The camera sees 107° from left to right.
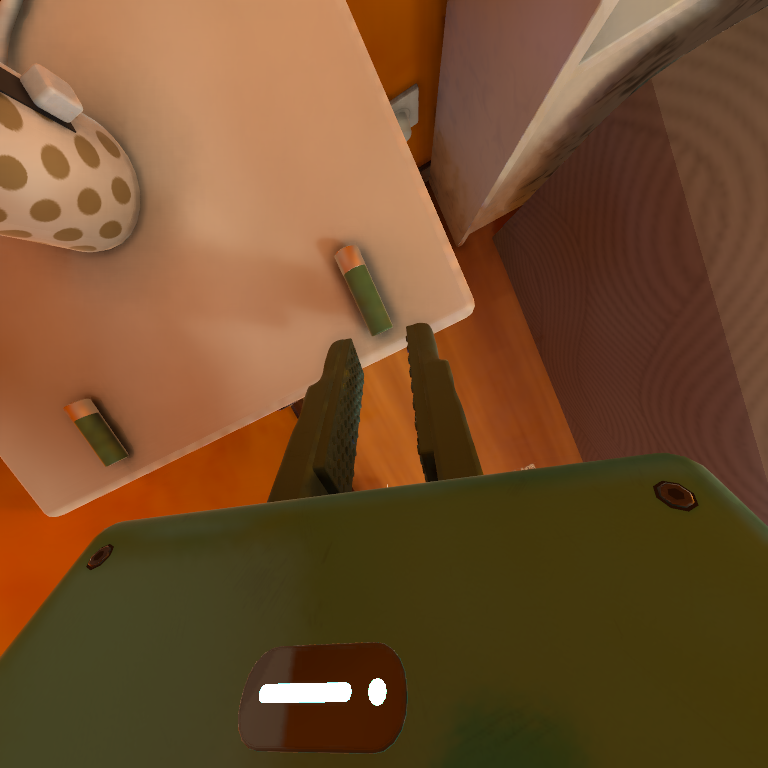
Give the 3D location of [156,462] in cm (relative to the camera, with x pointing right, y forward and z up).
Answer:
(-17.0, 21.1, -5.9)

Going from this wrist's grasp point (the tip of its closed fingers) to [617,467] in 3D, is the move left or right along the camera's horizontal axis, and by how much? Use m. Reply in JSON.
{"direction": "right", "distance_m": 0.035}

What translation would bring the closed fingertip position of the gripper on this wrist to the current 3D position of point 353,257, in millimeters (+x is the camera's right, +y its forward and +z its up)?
(-16, 6, 44)

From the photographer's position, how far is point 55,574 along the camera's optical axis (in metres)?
0.305

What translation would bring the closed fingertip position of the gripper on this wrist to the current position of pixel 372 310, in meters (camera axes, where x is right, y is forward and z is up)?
(-0.006, 0.011, 0.016)

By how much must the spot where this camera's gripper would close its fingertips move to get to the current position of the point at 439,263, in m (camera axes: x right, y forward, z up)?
(0.031, 0.014, 0.044)

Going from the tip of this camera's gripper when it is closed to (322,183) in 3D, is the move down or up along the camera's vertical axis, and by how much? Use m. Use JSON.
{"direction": "up", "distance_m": 0.087}

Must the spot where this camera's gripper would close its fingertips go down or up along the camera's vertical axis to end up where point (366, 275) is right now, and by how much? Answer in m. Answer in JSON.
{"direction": "up", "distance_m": 0.035}

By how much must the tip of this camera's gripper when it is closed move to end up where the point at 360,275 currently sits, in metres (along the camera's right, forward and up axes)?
(-0.013, 0.008, 0.035)

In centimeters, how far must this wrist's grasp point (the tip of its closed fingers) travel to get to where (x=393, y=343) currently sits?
2.8

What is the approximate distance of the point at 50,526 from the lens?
316 millimetres

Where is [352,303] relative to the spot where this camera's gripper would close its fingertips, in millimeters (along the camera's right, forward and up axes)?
(-19, 24, 24)

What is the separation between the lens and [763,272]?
27.8 centimetres

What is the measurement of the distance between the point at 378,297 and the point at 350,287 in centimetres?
1.6

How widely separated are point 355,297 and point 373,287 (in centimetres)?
1.1

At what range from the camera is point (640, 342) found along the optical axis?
40.3 centimetres

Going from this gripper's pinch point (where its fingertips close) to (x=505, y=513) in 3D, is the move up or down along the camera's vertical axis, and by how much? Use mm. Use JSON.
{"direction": "down", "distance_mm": 43}

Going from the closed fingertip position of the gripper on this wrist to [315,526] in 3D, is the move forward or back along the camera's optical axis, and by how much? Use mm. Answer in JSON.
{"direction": "back", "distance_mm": 98}

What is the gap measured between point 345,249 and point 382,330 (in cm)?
4.6

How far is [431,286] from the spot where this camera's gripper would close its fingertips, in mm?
45
